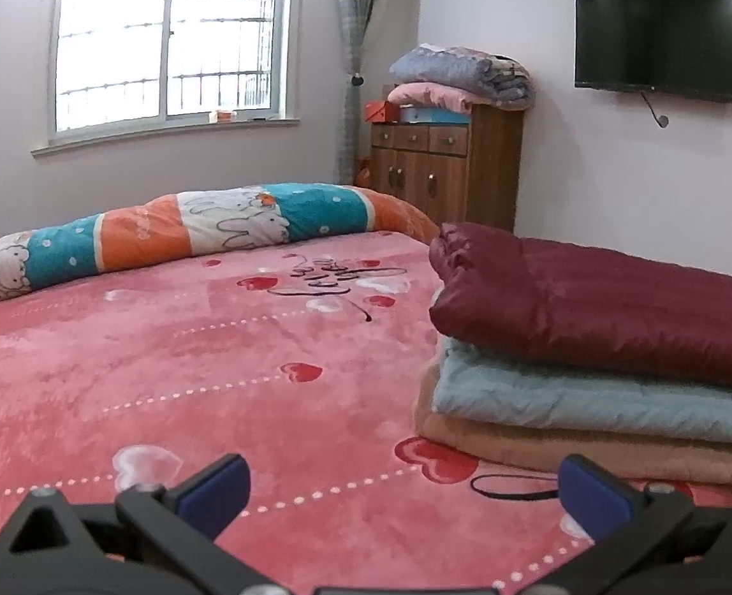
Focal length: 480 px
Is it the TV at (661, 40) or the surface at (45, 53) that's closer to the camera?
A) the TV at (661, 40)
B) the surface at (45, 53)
A

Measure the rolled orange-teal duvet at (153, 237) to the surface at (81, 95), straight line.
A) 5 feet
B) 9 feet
A

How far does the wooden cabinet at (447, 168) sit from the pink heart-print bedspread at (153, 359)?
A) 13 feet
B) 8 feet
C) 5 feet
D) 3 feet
C

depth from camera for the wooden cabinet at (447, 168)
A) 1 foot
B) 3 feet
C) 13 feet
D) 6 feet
D

